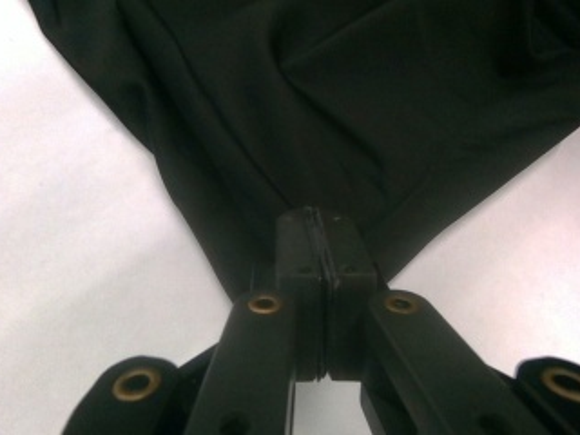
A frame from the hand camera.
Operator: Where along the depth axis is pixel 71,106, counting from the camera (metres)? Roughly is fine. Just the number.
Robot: 0.14
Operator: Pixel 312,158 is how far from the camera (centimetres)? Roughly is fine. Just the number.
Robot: 15
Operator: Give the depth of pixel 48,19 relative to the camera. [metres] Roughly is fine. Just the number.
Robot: 0.15
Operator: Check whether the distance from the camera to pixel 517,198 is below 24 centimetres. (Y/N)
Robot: Y
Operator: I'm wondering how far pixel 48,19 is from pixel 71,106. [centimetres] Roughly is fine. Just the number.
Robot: 4
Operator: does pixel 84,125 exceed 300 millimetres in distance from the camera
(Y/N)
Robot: N
